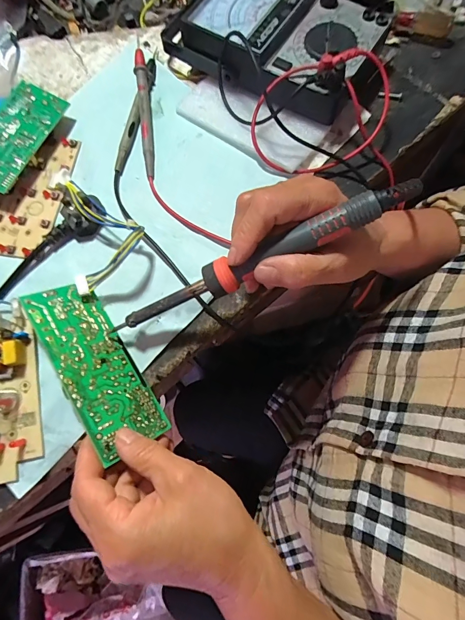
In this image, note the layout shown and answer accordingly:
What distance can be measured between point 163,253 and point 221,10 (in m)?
0.228

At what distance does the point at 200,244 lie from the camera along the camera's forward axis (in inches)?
12.41

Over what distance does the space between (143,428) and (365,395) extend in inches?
6.95

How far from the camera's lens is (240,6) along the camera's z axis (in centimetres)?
33.0

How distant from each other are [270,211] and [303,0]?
0.250 m

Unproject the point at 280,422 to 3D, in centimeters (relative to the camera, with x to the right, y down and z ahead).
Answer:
(6.7, 15.8, 50.6)

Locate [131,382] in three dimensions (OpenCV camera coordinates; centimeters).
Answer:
(-7.8, 5.6, 27.8)

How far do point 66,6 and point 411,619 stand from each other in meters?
0.597

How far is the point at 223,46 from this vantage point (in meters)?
0.319

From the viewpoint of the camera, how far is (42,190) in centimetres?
33.5

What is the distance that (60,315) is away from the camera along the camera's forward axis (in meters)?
0.280

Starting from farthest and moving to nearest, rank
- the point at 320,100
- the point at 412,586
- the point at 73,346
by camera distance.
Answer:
the point at 320,100, the point at 73,346, the point at 412,586

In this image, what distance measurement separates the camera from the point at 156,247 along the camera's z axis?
0.314 meters

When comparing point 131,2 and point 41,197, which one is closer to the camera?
point 41,197

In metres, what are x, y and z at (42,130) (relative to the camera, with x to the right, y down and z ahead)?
(-0.175, -0.166, 0.332)

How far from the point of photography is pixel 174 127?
34.6 cm

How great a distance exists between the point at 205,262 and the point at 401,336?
6.68 inches

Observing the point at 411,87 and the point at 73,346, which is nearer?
the point at 73,346

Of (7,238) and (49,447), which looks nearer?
(49,447)

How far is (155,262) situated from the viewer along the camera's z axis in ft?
1.027

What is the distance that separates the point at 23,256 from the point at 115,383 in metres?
0.150

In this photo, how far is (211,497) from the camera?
22.1 cm

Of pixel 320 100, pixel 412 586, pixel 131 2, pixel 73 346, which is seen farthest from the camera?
pixel 131 2
